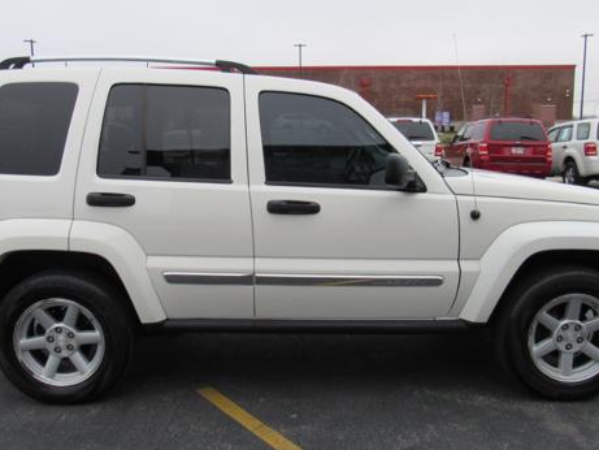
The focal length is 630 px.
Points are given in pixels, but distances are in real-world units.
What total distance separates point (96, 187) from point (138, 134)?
0.39 metres

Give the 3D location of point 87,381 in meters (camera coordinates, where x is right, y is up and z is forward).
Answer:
(-1.24, -0.91, 3.69)

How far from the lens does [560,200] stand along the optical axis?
372 centimetres

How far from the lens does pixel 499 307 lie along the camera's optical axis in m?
3.84

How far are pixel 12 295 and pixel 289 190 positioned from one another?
1.69 m

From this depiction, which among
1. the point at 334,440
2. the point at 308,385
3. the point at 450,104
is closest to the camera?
the point at 334,440

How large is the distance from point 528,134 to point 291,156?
1226 cm

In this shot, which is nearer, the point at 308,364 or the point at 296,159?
the point at 296,159

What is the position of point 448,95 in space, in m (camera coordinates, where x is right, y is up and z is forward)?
(13.57, 11.75, 57.60)

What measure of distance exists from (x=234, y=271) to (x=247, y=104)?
96 centimetres

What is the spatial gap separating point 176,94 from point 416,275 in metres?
1.74

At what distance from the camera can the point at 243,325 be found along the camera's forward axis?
370 cm

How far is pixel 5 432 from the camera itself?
341 centimetres

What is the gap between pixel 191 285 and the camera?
3600 millimetres

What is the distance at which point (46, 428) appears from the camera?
346cm

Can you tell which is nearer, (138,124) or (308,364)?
(138,124)

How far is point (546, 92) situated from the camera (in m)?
56.8

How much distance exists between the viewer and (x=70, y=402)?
372cm

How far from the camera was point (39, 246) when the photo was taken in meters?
3.50

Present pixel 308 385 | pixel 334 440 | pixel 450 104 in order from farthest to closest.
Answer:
pixel 450 104
pixel 308 385
pixel 334 440

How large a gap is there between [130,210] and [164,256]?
12.7 inches

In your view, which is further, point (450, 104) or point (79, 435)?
point (450, 104)

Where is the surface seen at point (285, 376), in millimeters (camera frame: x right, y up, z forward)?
(-95, -1001, 4189)
